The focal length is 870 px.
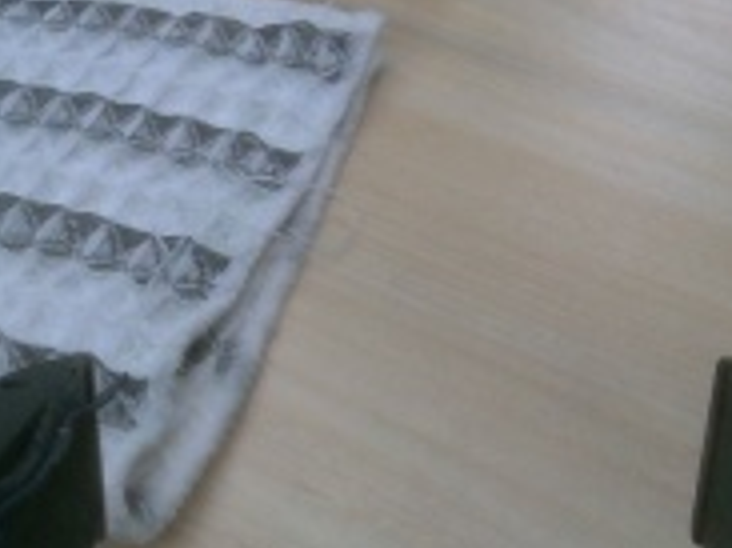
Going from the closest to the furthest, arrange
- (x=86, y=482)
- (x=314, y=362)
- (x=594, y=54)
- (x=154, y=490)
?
(x=86, y=482) → (x=154, y=490) → (x=314, y=362) → (x=594, y=54)

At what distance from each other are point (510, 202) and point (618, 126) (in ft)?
0.115

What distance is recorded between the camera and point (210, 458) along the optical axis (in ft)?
0.499

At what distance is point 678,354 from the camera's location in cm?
16.6

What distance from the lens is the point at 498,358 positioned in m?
0.166

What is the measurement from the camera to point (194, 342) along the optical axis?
6.26 inches

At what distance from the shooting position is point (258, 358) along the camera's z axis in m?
0.163

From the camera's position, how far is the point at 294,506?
147 mm

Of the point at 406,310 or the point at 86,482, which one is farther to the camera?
the point at 406,310

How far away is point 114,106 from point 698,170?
13.3 cm

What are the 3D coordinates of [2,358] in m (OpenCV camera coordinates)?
(-0.069, 0.016, 0.159)

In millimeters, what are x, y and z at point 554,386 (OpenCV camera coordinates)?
(35, 21, 162)

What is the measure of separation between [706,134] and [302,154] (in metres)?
0.091

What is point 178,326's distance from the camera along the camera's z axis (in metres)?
0.161

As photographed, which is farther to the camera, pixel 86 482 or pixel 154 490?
pixel 154 490

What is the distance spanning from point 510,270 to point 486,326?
0.049 ft

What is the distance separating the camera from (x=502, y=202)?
190 millimetres

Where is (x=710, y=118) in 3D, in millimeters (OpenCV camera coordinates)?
(78, -35, 206)

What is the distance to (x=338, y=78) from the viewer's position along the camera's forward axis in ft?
0.678

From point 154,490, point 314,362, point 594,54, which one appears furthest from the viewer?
point 594,54

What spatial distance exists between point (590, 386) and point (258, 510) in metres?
0.065

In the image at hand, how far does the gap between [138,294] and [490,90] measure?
98 millimetres

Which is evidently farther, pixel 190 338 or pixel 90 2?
pixel 90 2
